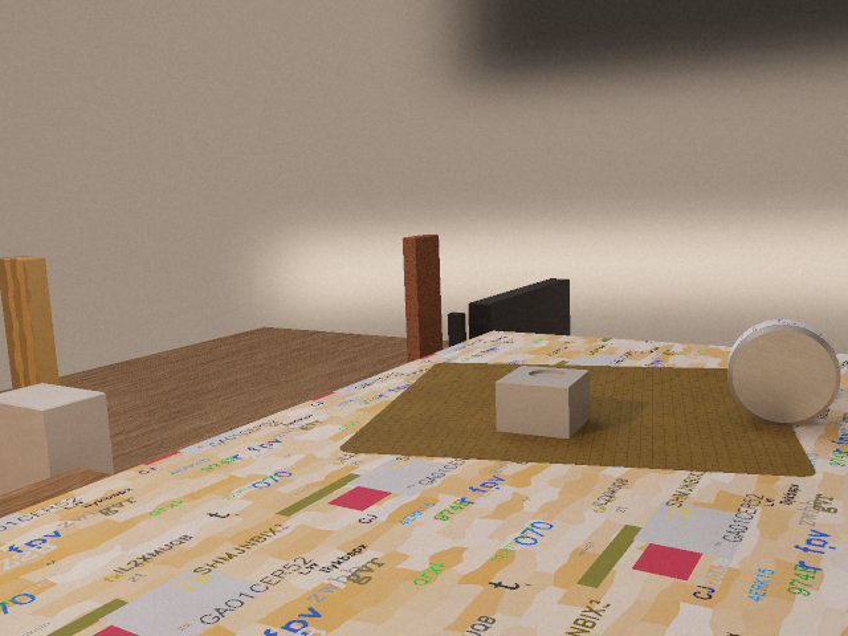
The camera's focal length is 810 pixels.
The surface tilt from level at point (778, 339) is 90°.
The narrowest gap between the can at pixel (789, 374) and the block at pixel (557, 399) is 11.2 cm.
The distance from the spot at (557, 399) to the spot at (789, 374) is 18.8 cm.
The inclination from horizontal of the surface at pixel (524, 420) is 90°.
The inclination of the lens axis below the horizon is 9°.
